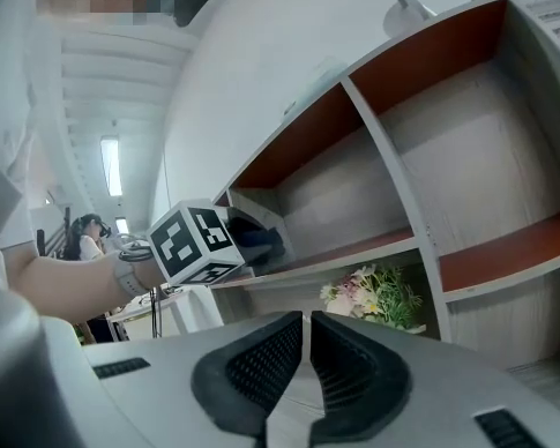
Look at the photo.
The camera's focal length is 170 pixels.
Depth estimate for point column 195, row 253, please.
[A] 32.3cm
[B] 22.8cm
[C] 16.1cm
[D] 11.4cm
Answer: C
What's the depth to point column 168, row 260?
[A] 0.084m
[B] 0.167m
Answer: B
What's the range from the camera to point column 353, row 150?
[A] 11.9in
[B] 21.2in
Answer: A
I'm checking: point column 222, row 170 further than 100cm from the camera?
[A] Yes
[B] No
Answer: B
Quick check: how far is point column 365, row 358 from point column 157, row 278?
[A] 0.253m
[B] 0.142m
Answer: A
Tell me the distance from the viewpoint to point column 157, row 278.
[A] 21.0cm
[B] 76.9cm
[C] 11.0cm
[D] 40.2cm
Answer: A
